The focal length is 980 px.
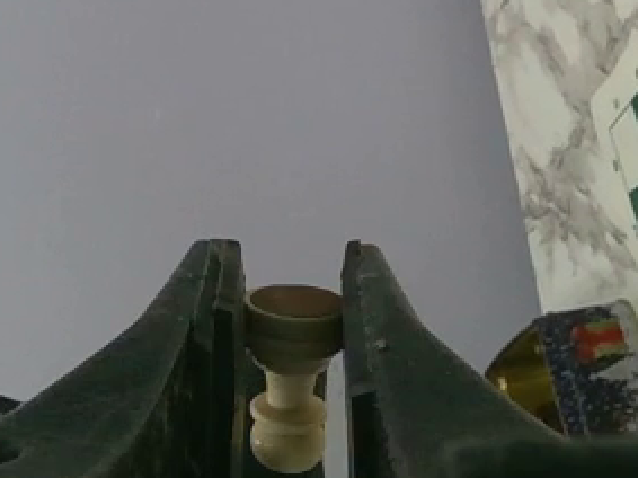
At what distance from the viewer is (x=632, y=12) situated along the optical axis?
462 mm

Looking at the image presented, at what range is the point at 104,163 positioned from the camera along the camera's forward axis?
761mm

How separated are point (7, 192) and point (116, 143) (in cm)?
9.1

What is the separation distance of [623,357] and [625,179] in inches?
3.81

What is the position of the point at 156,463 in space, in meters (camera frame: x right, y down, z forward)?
(-0.012, 0.016, 0.074)

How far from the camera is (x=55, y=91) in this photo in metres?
0.760

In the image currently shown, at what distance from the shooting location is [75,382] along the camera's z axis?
3.65 inches

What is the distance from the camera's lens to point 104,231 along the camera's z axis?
29.94 inches

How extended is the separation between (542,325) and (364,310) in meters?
0.444

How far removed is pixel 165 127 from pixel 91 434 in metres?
0.701

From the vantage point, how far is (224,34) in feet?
2.518

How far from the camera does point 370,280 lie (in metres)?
0.123

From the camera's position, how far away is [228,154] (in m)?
0.767

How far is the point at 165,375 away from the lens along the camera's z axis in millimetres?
93

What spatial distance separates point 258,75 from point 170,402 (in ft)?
2.285

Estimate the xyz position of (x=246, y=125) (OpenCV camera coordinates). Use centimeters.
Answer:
(-5.7, -9.0, 76.7)

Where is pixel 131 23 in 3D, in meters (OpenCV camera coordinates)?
(-0.148, -0.171, 0.764)

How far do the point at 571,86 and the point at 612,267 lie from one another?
10.7cm
